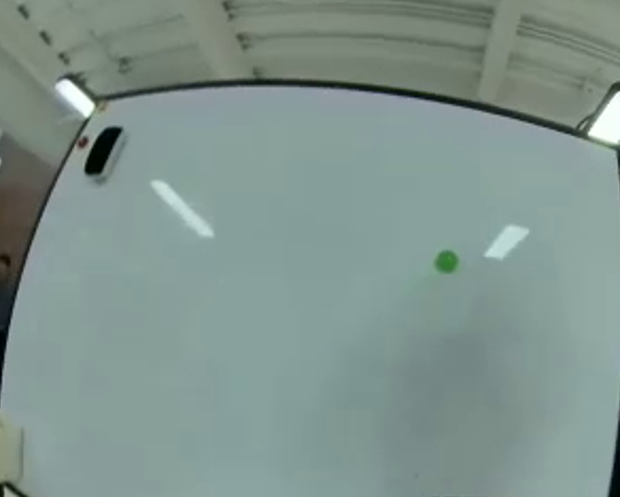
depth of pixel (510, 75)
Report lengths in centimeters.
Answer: 160.7 cm
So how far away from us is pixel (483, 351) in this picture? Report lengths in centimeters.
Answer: 36.7 cm
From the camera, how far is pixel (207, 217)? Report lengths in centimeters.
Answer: 56.1 cm
